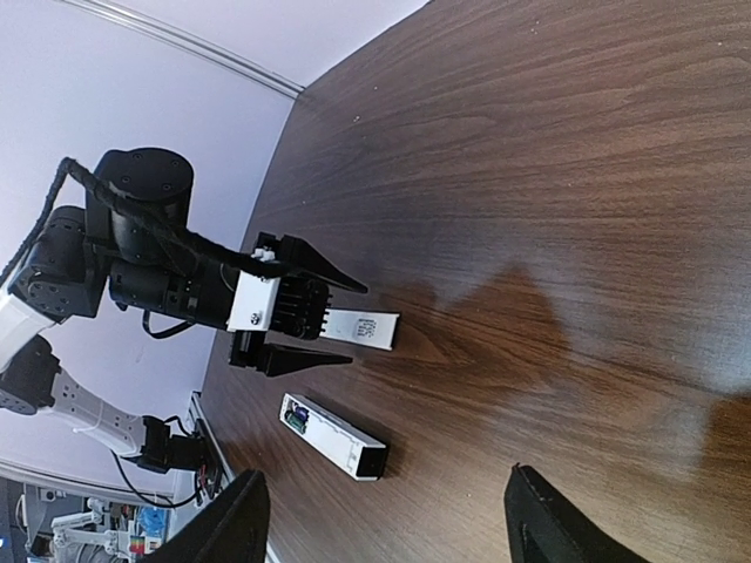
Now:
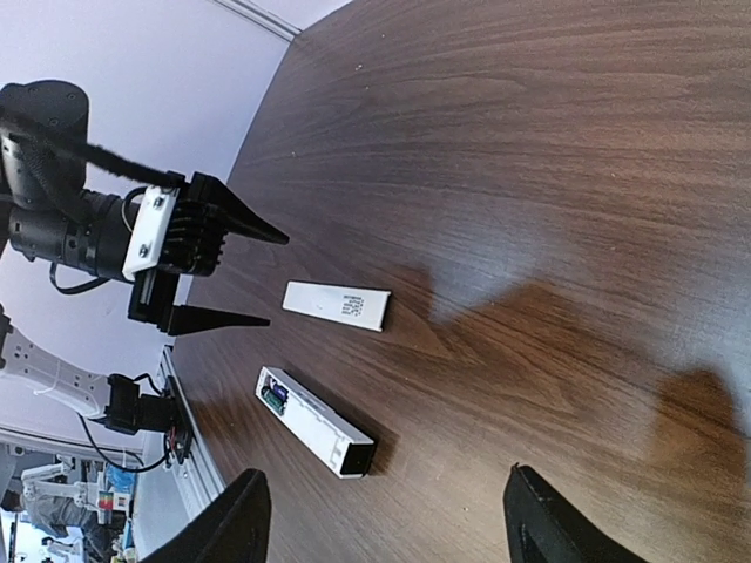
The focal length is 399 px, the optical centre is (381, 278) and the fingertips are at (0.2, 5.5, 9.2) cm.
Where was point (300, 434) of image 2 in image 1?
[320, 447]
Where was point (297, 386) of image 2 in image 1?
[316, 407]
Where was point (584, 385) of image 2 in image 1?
[560, 367]
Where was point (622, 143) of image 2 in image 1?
[575, 156]
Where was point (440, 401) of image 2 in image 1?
[440, 401]
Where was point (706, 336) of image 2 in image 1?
[660, 307]
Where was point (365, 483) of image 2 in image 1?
[380, 486]
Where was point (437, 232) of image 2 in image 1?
[429, 256]
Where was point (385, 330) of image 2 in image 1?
[394, 348]
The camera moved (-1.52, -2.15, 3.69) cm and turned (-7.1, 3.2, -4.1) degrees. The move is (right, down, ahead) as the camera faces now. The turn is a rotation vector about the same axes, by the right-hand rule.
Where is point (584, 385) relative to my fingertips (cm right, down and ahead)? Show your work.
Match in image 1: (560, 367)
Lens distortion: large, but it has little effect on this depth
Without the rotation = (560, 367) rotated by (7.1, -3.2, 4.1) degrees = (526, 326)
Shift in y = 326 − 385 = -59 px
Pixels from centre = 326 − 278 = 48 px
Depth = (focal length × move down − pixels from centre × move ahead) / shift = (399 × (-2.15) − 48 × 3.69) / (-59) = (-857.85 − 177.12) / (-59) = -1034.97 / (-59) = 17.5 cm
Right of the camera ≈ 10.0 cm
Down from the camera ≈ 5.3 cm
From the fingertips = (right, down, depth) − fingertips = (10.0, 5.3, 17.5) − (0.2, 5.5, 9.2) = (9.8, -0.2, 8.3) cm
Between the fingers? no
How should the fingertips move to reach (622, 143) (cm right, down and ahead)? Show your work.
Match in image 1: (575, 156)
Lens distortion: too large to triangulate
Depth by eye ≈ 18.0 cm
Right of the camera ≈ 13.1 cm
Down from the camera ≈ -7.3 cm
From the fingertips = (right, down, depth) − fingertips = (13.1, -7.3, 18.0) − (0.2, 5.5, 9.2) = (12.9, -12.8, 8.8) cm
Between the fingers? no
